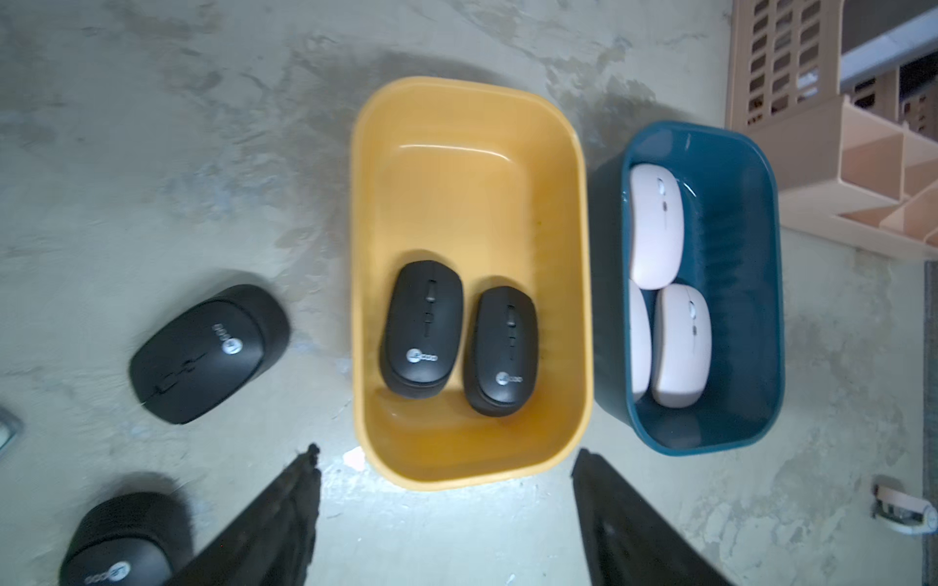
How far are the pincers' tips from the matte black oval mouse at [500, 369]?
15.8 cm
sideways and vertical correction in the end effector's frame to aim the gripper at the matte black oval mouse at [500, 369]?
right 3.4 cm, down 7.8 cm
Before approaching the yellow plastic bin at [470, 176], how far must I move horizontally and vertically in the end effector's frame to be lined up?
right 1.3 cm, up 3.9 cm
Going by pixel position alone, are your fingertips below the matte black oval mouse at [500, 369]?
yes
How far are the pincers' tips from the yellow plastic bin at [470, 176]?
22.9 cm
